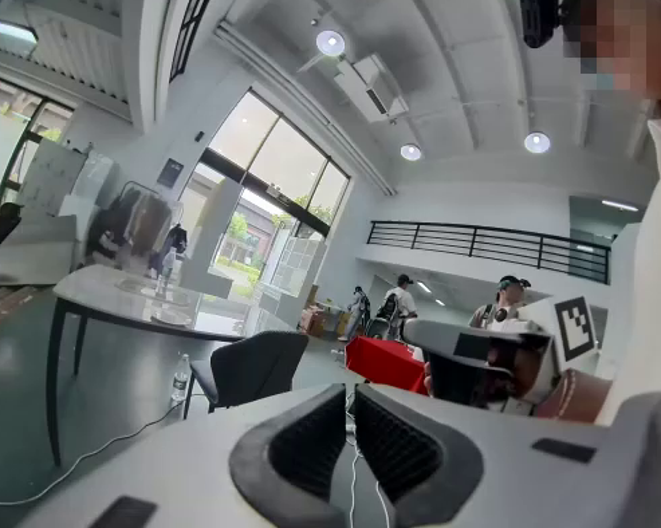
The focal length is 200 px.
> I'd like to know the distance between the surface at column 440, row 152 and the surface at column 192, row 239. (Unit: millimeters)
roughly 5959 mm
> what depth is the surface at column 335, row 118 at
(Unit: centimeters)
roughly 433.4 cm
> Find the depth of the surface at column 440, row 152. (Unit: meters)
roughly 4.693 m
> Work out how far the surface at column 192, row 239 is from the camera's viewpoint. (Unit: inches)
roughly 98.6 in
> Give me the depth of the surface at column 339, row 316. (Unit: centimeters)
roughly 509.9 cm
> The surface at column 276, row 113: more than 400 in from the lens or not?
no
